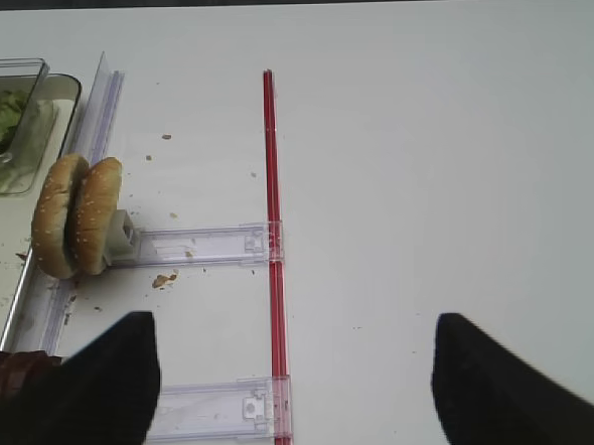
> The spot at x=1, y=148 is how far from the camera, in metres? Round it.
~0.42m
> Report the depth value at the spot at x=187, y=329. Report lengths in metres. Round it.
~0.36m
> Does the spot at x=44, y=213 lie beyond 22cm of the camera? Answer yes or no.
yes
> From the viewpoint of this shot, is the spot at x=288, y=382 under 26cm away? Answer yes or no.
no
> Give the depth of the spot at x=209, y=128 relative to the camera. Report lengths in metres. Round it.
~0.47m
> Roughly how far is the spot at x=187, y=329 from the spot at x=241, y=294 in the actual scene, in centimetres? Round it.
~5cm
